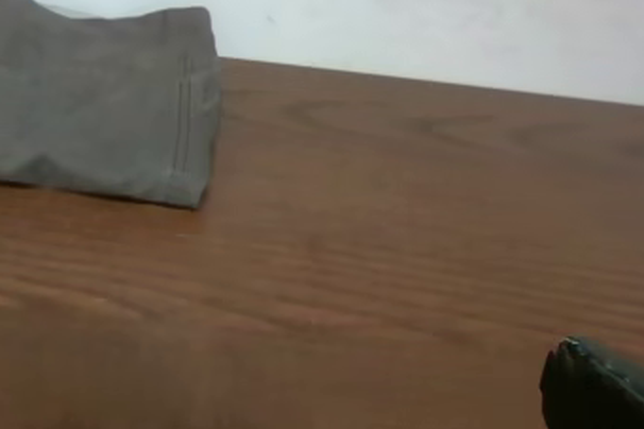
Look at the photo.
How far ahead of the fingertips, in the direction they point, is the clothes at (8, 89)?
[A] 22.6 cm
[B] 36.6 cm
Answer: B
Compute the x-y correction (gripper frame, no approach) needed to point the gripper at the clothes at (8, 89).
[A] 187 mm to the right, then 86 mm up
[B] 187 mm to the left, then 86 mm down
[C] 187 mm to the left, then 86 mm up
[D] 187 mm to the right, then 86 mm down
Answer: B
